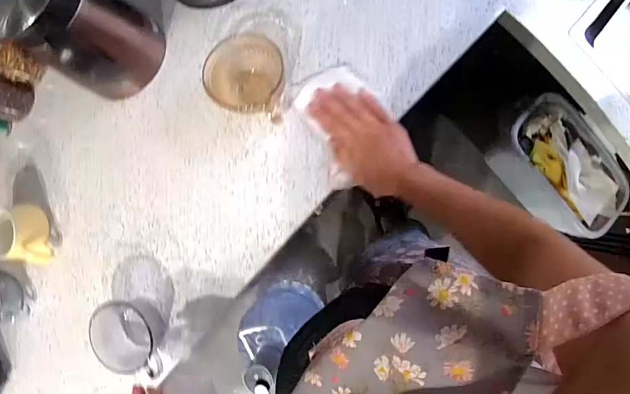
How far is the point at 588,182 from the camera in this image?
65.6 cm

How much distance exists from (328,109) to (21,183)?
0.543 m

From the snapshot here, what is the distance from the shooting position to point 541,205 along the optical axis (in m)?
0.672

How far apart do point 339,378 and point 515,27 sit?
58.4 cm

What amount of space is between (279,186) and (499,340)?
1.370 ft

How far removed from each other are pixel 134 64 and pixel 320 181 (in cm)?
33.1

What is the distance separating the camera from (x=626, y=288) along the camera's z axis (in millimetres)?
185

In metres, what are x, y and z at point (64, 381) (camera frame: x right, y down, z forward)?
(-0.444, 0.306, 0.585)

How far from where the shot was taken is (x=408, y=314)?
0.235 m

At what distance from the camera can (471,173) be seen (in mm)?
1299

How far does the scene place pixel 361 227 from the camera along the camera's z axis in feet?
4.233

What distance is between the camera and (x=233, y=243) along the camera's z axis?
575 mm

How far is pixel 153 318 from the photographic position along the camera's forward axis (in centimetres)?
57.4

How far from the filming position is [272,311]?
1054 millimetres

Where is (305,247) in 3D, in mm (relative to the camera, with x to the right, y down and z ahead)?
(-32, 161, 1337)

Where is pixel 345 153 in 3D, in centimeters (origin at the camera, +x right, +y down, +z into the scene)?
(4.0, -5.8, 54.4)
